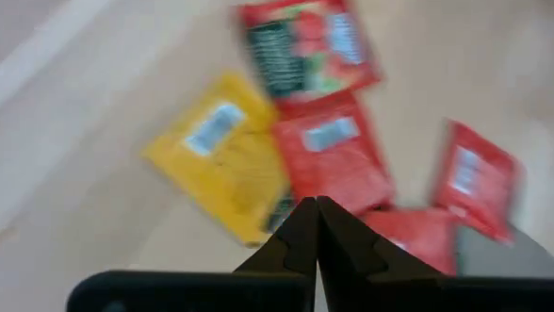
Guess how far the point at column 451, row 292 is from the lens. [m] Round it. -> 0.03
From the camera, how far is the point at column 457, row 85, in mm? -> 219
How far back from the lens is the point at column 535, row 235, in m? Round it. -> 0.23
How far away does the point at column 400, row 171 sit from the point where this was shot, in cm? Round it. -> 19
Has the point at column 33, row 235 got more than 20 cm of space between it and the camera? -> no
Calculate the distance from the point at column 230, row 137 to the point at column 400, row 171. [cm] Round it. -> 11
